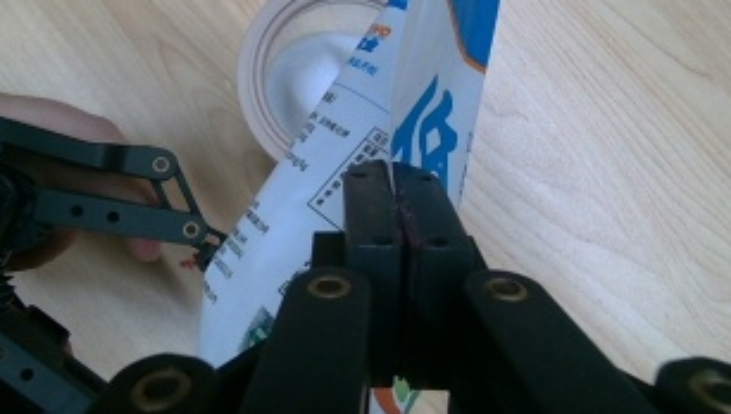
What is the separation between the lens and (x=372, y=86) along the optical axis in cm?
14.4

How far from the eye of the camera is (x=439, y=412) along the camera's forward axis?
0.277m

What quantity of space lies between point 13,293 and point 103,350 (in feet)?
0.455

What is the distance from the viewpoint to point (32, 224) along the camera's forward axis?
0.149 metres

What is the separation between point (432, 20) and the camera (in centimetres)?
11.7

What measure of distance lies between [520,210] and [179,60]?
0.654 ft

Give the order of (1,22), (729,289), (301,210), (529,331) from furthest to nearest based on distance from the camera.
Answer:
(729,289), (1,22), (301,210), (529,331)

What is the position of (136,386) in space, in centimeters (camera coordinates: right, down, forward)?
(-2.5, 2.0, 5.7)

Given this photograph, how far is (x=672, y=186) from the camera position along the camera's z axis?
0.288 meters

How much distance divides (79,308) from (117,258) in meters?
0.032

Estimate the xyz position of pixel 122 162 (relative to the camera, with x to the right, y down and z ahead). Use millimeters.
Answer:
(-76, -14, 159)

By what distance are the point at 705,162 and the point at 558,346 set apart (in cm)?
28.3

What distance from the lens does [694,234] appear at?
28.9 centimetres

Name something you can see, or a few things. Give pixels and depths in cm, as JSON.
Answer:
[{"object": "white printed pouch", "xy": [434, 44], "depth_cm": 12.2}, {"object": "beige round jar", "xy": [284, 44], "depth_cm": 19.2}]

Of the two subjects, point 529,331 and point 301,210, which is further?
point 301,210

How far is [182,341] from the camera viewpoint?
0.267 meters

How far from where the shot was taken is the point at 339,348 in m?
0.062

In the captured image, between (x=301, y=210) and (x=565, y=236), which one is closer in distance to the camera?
(x=301, y=210)
